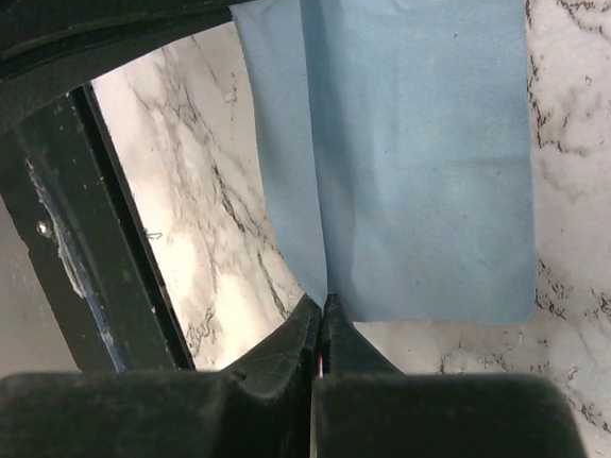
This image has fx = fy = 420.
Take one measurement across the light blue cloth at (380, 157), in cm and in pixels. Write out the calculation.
Actual size: about 9.0 cm
Opposite edges: (260, 163), (528, 151)
Size in the image = sqrt((528 - 260)^2 + (163 - 151)^2) = 268 px
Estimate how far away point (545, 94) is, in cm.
10.7
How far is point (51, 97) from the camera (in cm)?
8.1
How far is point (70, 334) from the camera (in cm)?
30.2
